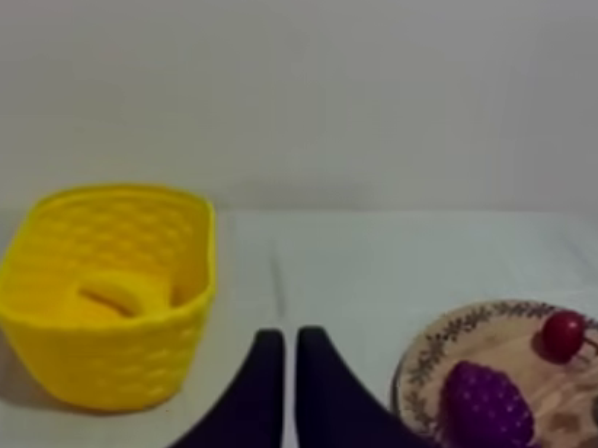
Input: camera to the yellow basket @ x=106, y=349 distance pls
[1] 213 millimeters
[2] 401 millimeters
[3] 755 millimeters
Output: 2
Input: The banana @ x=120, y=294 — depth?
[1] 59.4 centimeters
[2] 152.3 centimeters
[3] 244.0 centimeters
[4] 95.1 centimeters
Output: 1
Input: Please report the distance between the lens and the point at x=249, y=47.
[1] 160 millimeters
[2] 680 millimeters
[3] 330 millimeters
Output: 2
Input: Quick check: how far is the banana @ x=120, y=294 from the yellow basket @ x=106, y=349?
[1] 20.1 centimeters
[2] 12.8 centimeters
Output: 1
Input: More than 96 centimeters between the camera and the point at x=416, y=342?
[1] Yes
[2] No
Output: 2
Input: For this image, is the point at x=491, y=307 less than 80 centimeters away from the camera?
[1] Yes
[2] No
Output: 1
